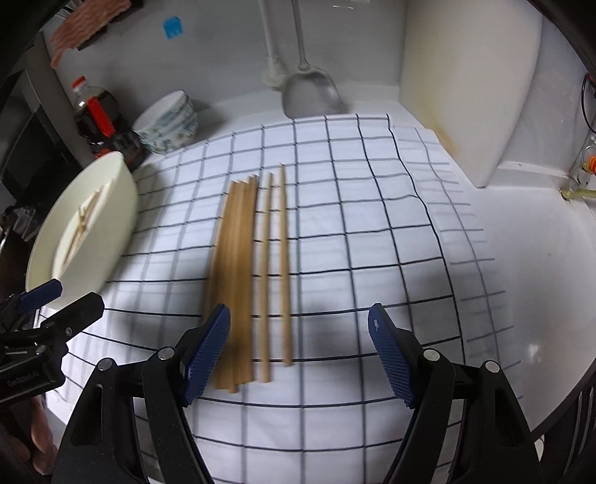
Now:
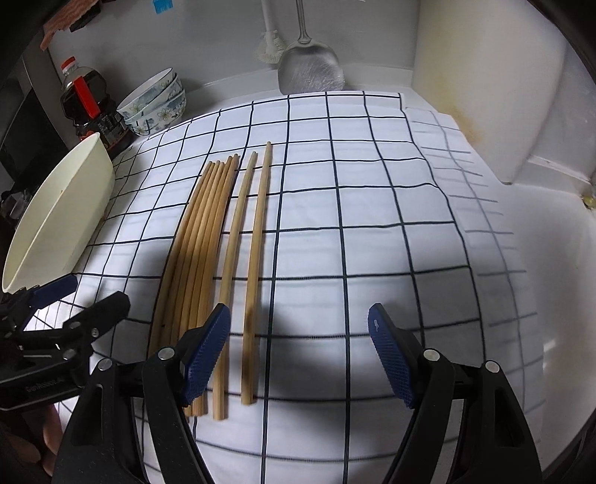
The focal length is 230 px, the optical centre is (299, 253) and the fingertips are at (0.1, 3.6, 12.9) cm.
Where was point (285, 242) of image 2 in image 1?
[305, 246]
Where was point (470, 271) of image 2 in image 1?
[443, 261]
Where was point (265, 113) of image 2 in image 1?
[274, 137]
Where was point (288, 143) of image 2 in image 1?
[298, 165]
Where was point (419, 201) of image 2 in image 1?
[404, 210]
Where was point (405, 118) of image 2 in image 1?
[392, 137]
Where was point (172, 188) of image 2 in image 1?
[200, 204]
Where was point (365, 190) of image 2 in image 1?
[362, 203]
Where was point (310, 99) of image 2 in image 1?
[312, 123]
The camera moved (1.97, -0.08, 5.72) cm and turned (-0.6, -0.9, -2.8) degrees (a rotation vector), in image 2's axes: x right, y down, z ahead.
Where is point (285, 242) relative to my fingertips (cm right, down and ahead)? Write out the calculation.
In image 1: (305, 246)
Lens distortion: small
With the camera's turn undone = (305, 246) rotated by (0.6, 0.9, 2.8) degrees = (309, 244)
Shift in x = 309 - 285 = 24 px
Pixels from centre = 309 - 299 = 10 px
Depth = (focal length · move right - pixels from centre · move ahead) / shift = (230 · 1.97 - 10 · 5.72) / 24 = (453.1 - 57.2) / 24 = 395.9 / 24 = 16.5 cm
Right of the camera = (x - centre x) · depth / focal length = (285 - 299) · 16.5 / 230 = -1.0 cm
Down from the camera = (y - centre y) · depth / focal length = (242 - 253) · 16.5 / 230 = -0.8 cm
Offset = (right, down, depth) - fingertips = (-1.0, -0.8, 16.5) - (0.1, 3.6, 12.9) = (-1.1, -4.4, 3.6) cm
Between the fingers? no
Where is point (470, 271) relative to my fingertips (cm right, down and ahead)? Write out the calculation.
In image 1: (443, 261)
Lens distortion: too large to triangulate
Depth ≈ 13.2 cm
Right of the camera ≈ 12.4 cm
Down from the camera ≈ 1.3 cm
Offset = (right, down, depth) - fingertips = (12.4, 1.3, 13.2) - (0.1, 3.6, 12.9) = (12.3, -2.3, 0.3) cm
Between the fingers? no
